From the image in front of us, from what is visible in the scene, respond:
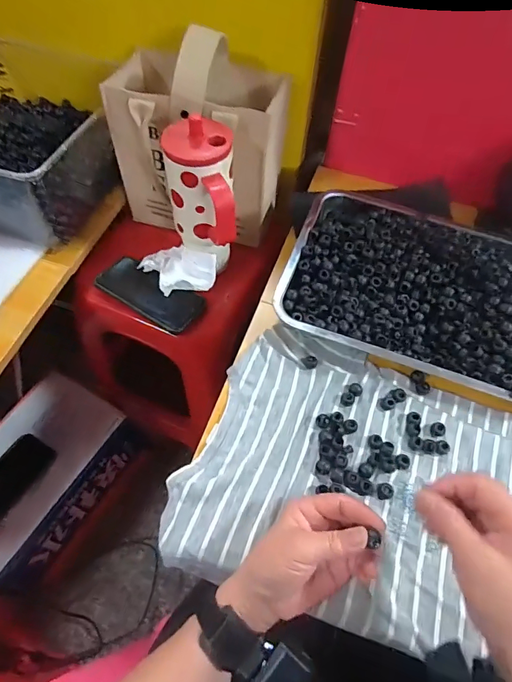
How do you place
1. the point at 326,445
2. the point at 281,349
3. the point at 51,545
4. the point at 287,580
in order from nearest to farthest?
the point at 287,580, the point at 326,445, the point at 281,349, the point at 51,545

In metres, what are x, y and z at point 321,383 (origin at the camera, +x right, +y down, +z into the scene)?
(0.076, 0.049, 0.487)

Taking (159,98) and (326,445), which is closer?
(326,445)

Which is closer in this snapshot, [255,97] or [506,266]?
[506,266]

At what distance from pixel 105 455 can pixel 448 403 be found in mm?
625

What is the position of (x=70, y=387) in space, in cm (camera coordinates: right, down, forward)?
(-37.1, 9.2, 84.7)

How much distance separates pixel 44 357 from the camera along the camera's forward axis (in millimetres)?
879

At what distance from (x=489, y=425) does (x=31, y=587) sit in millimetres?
855

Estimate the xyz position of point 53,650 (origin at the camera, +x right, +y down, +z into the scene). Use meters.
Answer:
(-0.374, 0.573, 0.785)

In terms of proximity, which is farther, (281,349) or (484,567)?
(281,349)

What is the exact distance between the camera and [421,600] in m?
0.38

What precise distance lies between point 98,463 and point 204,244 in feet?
1.56

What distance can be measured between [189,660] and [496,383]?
1.299 feet

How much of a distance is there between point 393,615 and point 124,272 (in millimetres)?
555

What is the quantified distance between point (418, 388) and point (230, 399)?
21.6 cm

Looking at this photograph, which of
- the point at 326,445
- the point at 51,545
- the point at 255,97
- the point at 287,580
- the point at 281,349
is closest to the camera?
the point at 287,580

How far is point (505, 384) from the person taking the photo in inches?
17.89

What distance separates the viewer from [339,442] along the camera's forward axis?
446mm

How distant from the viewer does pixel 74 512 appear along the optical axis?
797mm

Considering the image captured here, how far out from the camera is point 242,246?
70.3cm

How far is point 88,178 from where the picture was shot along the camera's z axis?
0.65 meters

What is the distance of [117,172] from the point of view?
0.68 m

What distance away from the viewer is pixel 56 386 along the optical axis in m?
0.85
